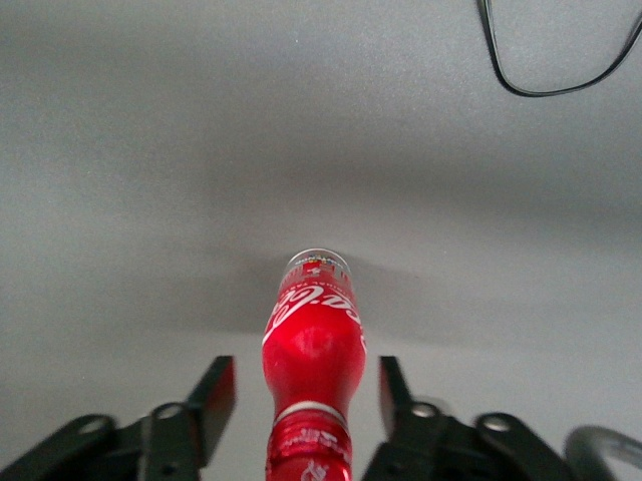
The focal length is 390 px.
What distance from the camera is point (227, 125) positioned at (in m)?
0.268

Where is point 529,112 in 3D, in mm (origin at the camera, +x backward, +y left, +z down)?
(-268, -142, -90)

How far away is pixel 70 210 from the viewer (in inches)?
11.02

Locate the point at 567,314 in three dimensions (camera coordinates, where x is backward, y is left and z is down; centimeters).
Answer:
(-30.2, -19.0, 5.8)

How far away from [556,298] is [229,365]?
26.6 centimetres

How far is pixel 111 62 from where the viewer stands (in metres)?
0.258

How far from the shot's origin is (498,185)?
27.9cm

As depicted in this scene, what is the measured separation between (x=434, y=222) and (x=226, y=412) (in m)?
0.202

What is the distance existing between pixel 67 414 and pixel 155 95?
0.269 meters

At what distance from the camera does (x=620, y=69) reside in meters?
0.263

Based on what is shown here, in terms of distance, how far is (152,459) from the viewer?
7.9 centimetres

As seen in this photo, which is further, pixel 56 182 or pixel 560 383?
pixel 560 383

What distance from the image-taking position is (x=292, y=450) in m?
0.116

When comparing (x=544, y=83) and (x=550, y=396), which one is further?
(x=550, y=396)

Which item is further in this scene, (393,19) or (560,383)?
(560,383)

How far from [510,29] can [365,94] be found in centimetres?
10.5

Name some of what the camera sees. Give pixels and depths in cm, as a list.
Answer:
- bottle (310, 351): 15.9 cm

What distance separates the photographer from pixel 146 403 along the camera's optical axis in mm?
316
